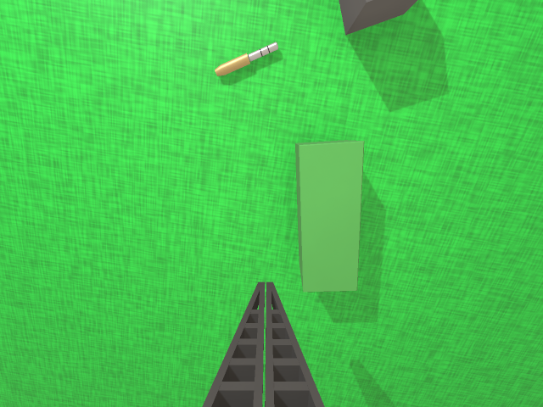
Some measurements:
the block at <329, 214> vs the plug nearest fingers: The block.
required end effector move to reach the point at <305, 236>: Right: 0.037 m; up: 0.005 m; forward: 0.068 m.
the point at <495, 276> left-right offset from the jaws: Right: 0.280 m.
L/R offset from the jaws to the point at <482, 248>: Right: 0.255 m.
